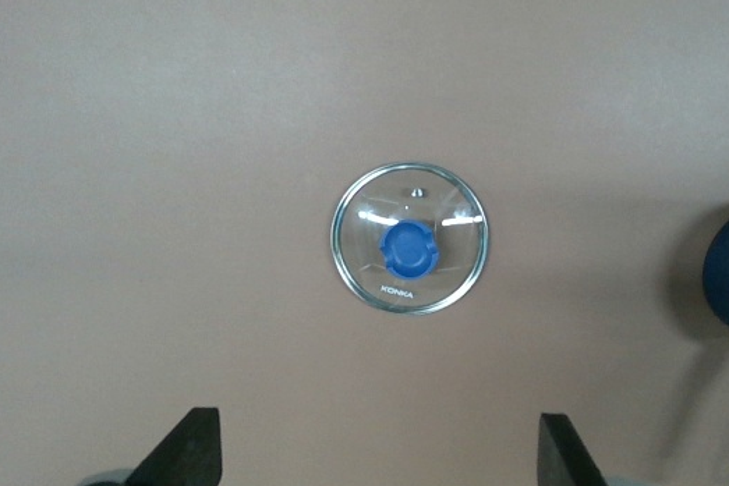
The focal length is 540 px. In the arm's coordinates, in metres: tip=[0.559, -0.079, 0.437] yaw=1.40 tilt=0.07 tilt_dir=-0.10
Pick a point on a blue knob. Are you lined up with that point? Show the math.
Blue knob: at (407, 247)
Spot straight below the gripper: (402, 242)
Gap right in the picture: about 0.006 m
Gap up in the picture: about -0.005 m
Picture right, in the arm's axes = (cos(yaw), sin(yaw)) = (cos(1.40), sin(1.40)) = (0.170, 0.985)
Picture up, in the arm's axes = (-sin(yaw), cos(yaw)) = (-0.985, 0.170)
Move = gap right * picture right + gap up * picture up = 0.006 * (0.170, 0.985) + (-0.005) * (-0.985, 0.170) = (0.006, 0.005) m
Goal = tip + move = (0.559, -0.079) + (0.006, 0.005) = (0.565, -0.074) m
Distance to move = sqrt(0.006^2 + 0.005^2) = 0.008 m
Lined up (within 0.02 m)? 0.008 < 0.02, so yes
